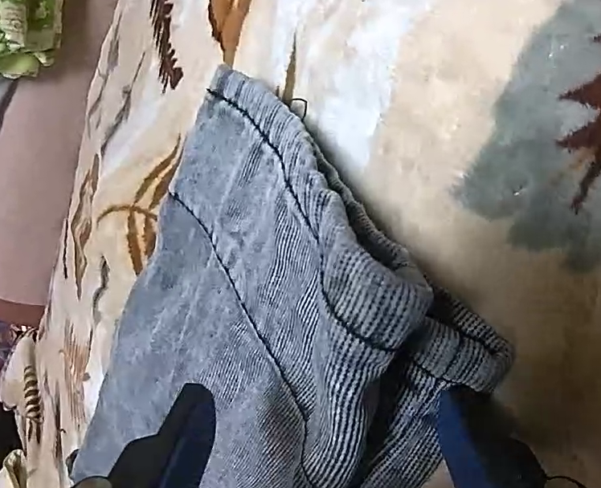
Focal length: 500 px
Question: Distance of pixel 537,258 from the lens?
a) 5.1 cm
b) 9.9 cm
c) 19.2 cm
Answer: b

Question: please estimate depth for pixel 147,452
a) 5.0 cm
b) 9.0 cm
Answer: b

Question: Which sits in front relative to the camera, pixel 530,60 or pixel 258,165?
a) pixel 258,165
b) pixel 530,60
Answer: b

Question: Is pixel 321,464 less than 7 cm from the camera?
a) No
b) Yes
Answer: a

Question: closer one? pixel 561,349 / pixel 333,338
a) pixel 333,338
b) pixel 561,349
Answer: b

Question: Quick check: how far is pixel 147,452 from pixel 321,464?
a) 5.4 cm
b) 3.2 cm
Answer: a

